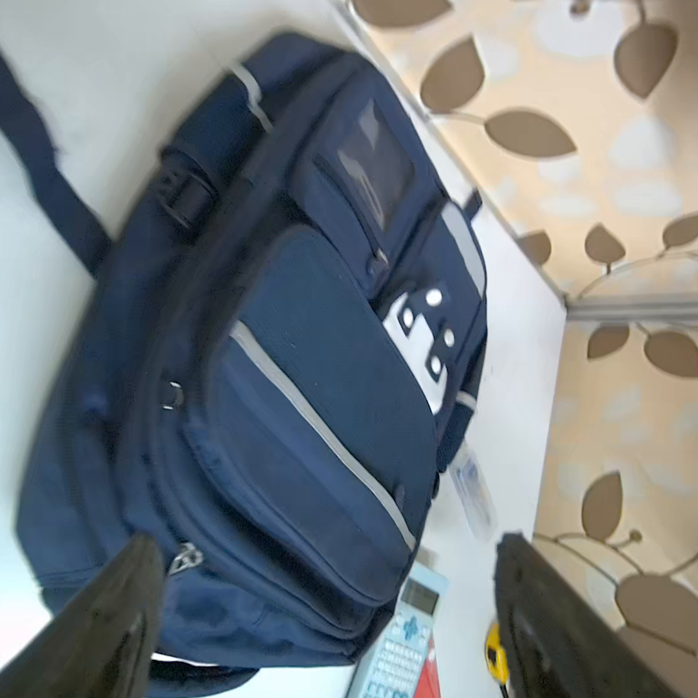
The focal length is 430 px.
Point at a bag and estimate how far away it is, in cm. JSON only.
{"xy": [289, 363], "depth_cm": 27.4}
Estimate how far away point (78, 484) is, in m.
0.23
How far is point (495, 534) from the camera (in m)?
0.62
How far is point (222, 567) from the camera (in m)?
0.24
